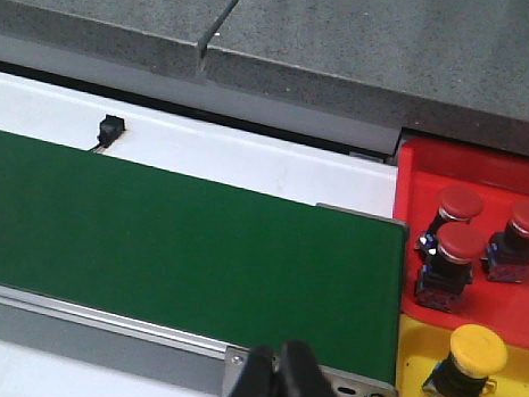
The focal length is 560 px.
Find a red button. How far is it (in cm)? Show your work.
Location: (462, 203)
Endpoints: (439, 192), (479, 212)
Apparent size = √((479 - 439)² + (212 - 192)²) = 45 px
Actual size ≈ 3.6 cm
Depth = focal length × actual size / apparent size = 560 × 3.6 / 45 = 44.8 cm
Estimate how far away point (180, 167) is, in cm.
58.2
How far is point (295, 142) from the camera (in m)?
0.64
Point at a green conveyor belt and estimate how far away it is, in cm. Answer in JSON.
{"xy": [234, 265], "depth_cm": 40.7}
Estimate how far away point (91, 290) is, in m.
0.38
